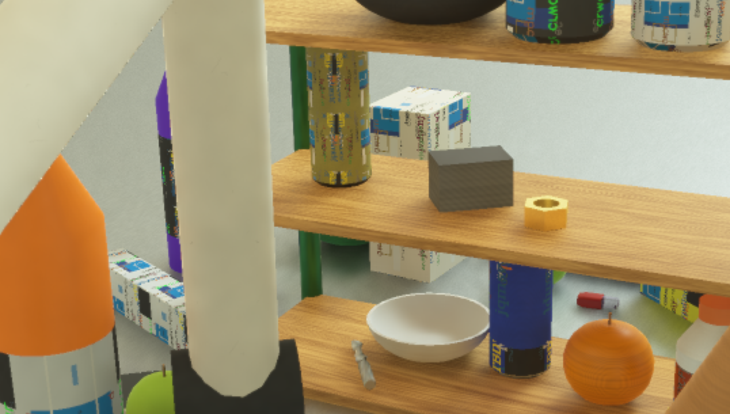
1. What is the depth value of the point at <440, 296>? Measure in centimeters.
Approx. 120.4 cm
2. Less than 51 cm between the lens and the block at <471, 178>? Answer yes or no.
No
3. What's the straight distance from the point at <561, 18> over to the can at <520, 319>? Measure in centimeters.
Approx. 28.2 cm
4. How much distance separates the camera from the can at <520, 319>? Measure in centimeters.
Approx. 108.5 cm
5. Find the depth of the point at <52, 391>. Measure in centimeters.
Approx. 85.1 cm
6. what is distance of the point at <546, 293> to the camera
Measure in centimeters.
Approx. 108.6 cm
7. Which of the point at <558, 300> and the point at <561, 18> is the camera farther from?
The point at <558, 300>
